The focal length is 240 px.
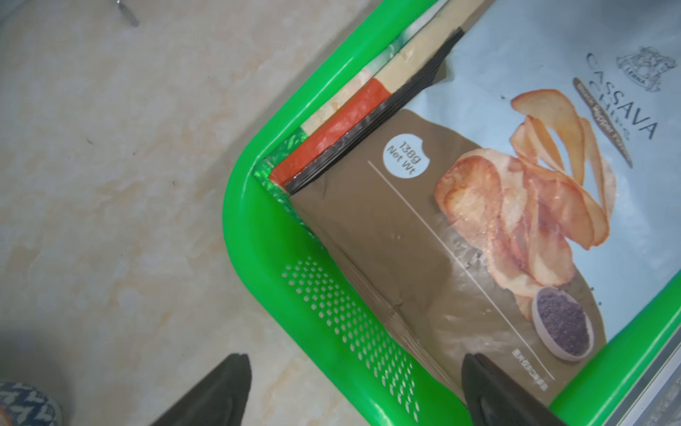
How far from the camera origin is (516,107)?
0.13 metres

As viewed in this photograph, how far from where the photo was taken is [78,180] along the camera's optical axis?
0.818 ft

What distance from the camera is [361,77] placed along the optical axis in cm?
16.0

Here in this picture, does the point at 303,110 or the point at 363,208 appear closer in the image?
the point at 363,208

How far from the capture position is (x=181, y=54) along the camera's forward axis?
0.26 m

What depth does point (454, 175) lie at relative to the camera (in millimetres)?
127

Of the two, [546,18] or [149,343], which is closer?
[546,18]

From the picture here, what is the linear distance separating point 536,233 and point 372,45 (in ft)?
0.49

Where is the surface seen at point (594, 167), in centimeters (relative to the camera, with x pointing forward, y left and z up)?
(13.2, -13.7, 3.0)

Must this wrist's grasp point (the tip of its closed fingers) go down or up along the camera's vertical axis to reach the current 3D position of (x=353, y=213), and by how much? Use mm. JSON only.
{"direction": "up", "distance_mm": 56}

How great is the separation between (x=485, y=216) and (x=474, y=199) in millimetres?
10

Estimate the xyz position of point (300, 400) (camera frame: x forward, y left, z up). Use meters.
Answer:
(0.225, 0.046, -0.156)

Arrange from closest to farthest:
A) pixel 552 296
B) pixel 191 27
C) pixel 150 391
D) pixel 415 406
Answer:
pixel 552 296 → pixel 415 406 → pixel 150 391 → pixel 191 27

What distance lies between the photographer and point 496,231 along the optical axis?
4.91 inches

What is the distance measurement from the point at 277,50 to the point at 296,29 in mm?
32

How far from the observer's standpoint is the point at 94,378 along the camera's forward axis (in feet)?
0.75

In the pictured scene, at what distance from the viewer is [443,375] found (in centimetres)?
14.0

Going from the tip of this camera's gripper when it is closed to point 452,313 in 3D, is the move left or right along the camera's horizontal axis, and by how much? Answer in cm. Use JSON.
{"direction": "right", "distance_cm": 5.7}

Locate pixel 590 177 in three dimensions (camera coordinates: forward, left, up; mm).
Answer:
(131, -134, 25)

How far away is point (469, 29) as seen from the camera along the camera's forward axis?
14.9 centimetres

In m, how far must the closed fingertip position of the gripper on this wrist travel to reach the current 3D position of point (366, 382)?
0.06

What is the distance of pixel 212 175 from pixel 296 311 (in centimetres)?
18.0

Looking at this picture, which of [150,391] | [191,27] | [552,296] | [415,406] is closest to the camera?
[552,296]

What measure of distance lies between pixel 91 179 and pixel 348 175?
0.960ft

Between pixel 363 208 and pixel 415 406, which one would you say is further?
pixel 415 406

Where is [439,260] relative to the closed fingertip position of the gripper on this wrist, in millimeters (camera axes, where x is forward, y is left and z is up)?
(31, -48, 33)

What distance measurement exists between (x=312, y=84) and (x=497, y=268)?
15.4 cm
